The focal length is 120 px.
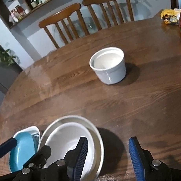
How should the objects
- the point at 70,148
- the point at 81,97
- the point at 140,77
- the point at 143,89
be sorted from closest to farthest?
the point at 70,148 → the point at 143,89 → the point at 140,77 → the point at 81,97

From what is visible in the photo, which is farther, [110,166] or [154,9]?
[154,9]

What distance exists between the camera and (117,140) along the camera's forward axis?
0.695 feet

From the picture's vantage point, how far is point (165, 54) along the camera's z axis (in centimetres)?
29.5

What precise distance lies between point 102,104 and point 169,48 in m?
0.27

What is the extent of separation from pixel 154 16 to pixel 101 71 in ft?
4.52

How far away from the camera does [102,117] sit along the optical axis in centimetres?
25.5

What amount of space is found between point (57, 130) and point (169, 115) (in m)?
0.22

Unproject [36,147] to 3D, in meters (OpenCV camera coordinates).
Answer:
(-0.133, 0.128, 0.243)

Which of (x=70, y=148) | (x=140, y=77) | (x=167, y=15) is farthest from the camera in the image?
(x=167, y=15)

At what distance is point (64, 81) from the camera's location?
39.2 cm

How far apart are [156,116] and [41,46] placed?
1.53 meters

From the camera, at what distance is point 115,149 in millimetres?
203

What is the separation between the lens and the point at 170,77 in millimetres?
243

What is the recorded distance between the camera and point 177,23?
0.35 metres

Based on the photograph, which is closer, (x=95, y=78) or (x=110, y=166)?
(x=110, y=166)

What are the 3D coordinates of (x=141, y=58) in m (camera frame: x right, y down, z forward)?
(0.143, -0.097, 0.319)

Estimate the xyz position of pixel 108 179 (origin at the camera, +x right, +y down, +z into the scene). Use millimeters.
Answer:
(28, 157, 171)

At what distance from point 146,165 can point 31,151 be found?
11.88 inches

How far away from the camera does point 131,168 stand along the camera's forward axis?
0.17 m

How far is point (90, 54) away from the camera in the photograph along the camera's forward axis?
43.1 cm

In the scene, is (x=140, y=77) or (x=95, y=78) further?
(x=95, y=78)

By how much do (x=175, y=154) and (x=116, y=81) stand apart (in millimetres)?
206
